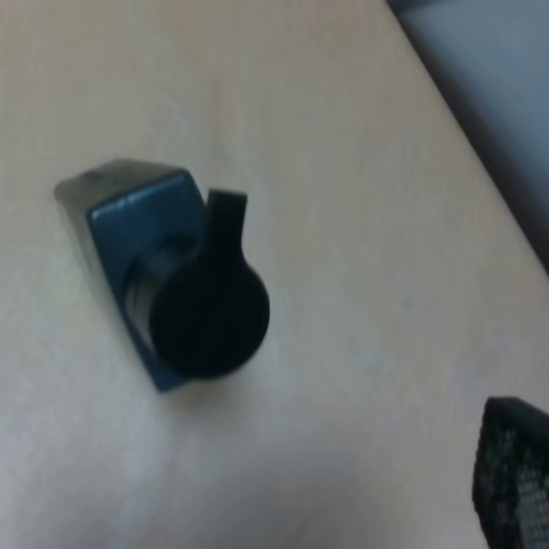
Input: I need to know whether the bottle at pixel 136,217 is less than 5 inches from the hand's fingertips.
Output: yes
